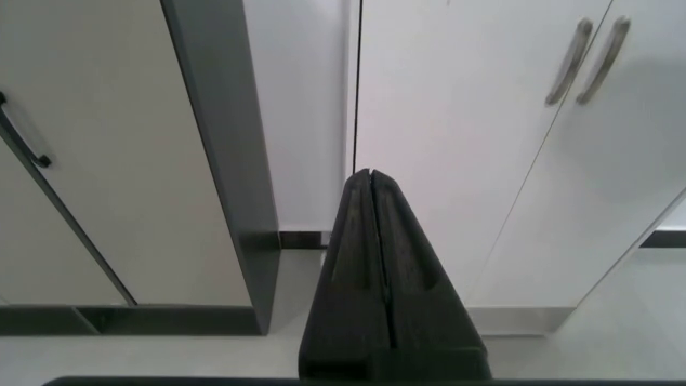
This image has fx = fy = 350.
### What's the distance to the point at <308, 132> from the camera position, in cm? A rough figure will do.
84 cm

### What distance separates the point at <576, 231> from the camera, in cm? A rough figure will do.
65 cm

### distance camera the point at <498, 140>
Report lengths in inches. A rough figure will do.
20 in

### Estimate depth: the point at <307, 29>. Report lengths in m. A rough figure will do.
0.69 m

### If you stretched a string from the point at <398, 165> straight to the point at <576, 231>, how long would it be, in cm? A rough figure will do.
38 cm

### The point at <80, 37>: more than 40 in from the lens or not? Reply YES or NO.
NO

